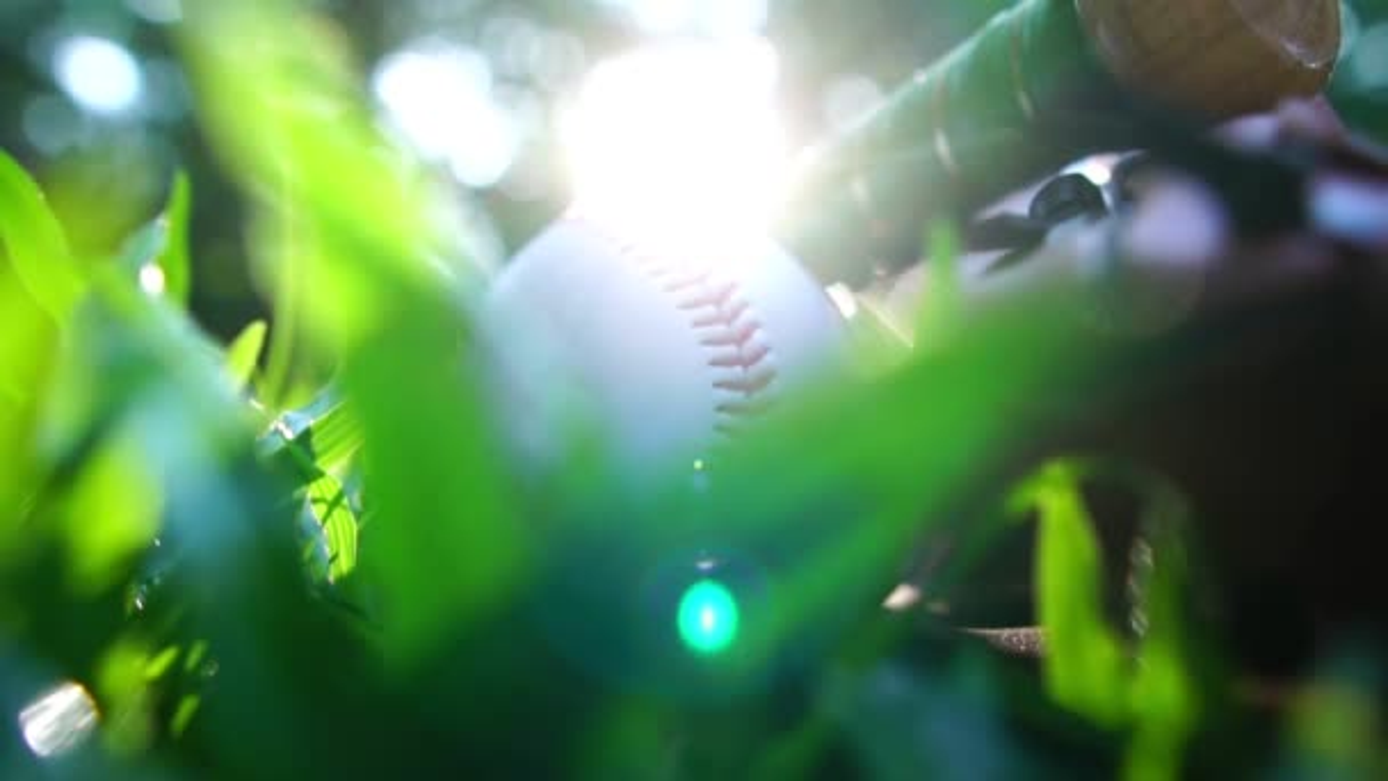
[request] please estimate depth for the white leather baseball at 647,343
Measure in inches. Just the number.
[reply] 15
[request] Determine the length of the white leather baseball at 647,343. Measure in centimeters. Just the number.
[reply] 7
